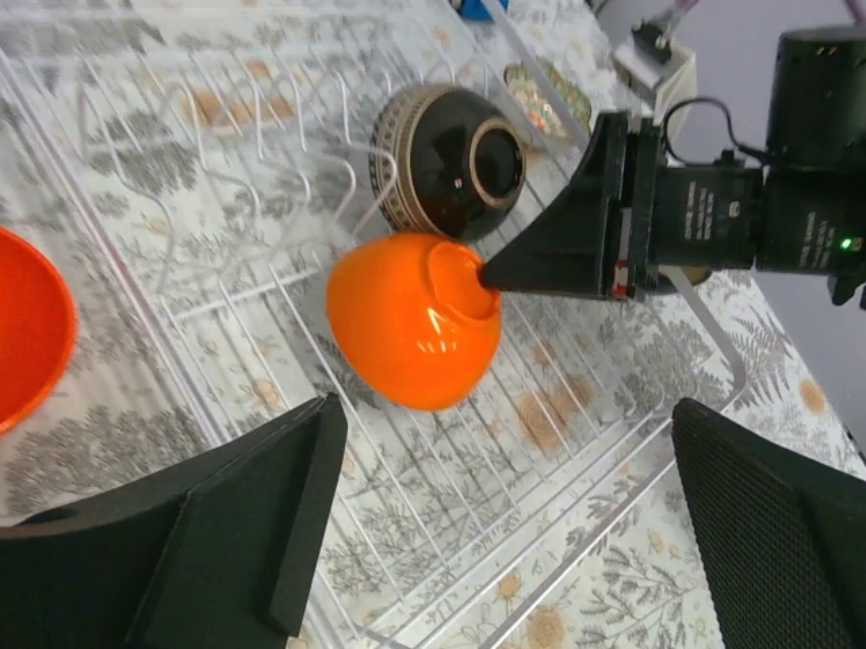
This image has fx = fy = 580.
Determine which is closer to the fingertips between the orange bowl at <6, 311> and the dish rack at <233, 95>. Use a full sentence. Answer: In the comparison of the orange bowl at <6, 311> and the dish rack at <233, 95>, the gripper's nearest is the orange bowl.
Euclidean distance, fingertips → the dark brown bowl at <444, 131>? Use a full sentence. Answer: The dark brown bowl at <444, 131> lies roughly 25cm from the fingertips.
